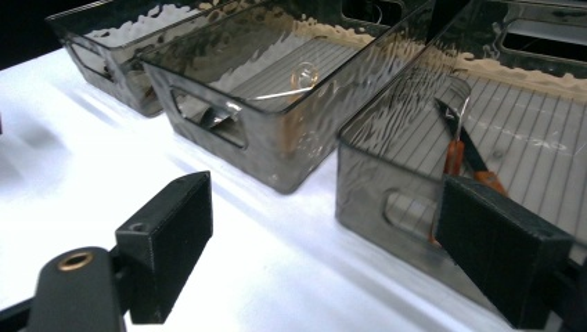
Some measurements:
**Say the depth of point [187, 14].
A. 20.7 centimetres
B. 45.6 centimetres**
B

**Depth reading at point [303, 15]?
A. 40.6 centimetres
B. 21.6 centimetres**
A

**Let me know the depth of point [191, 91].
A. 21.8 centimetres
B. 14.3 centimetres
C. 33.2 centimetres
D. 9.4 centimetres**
A

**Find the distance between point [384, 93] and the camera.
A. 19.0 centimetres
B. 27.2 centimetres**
A

